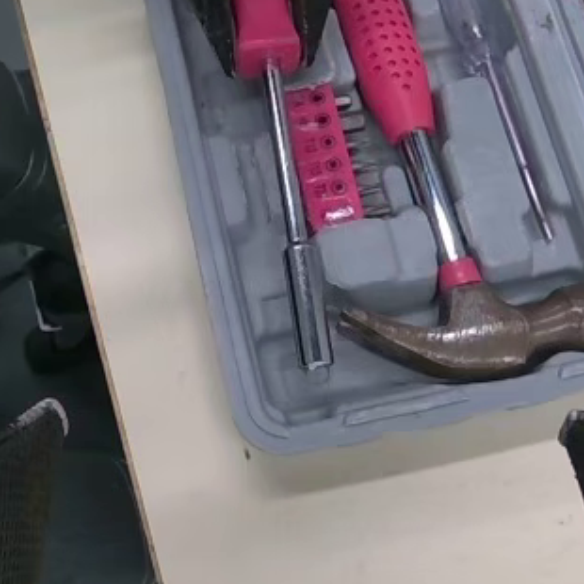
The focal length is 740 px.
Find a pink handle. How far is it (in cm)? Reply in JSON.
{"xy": [377, 27], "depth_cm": 22.6}
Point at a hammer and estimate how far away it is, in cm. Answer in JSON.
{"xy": [485, 338], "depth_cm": 20.3}
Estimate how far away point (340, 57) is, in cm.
22.8
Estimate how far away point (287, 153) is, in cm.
21.5
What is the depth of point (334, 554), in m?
0.206
